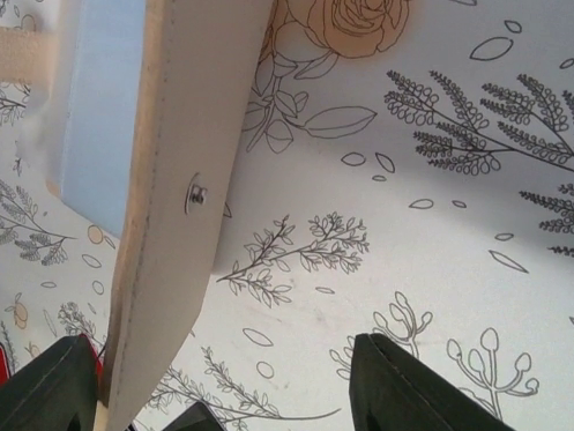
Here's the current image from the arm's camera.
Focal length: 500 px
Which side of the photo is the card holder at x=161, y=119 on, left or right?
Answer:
left
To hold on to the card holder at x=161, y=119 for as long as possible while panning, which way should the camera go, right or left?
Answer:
left
